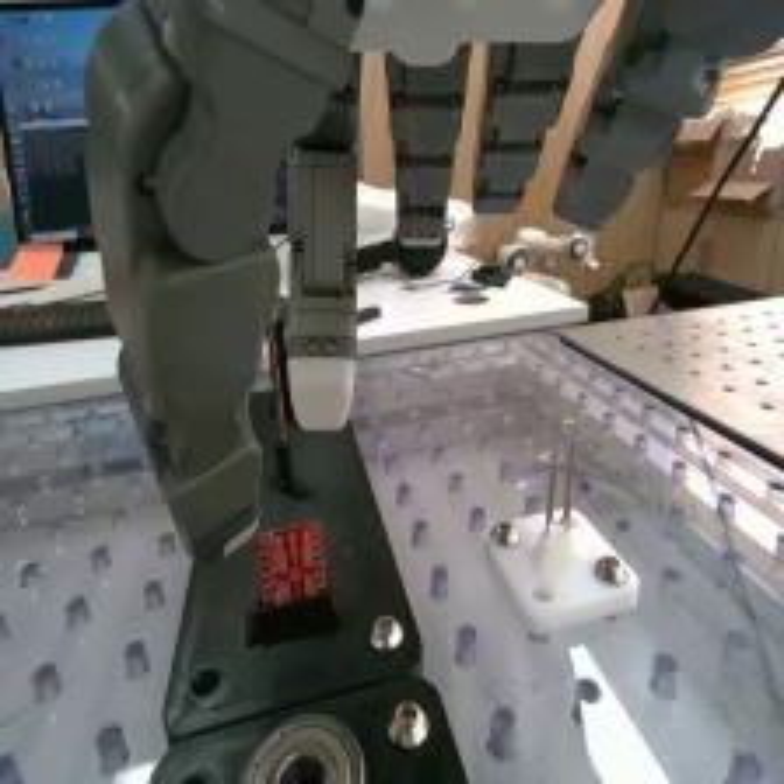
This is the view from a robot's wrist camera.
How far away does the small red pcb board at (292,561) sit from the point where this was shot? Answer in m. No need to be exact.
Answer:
0.14 meters
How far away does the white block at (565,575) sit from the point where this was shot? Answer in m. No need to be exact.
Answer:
0.15 meters
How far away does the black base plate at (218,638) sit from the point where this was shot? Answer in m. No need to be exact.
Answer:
0.14 meters
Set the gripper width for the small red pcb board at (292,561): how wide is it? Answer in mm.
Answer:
18 millimeters
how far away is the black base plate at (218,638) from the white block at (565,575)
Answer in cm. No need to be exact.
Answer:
11 centimeters
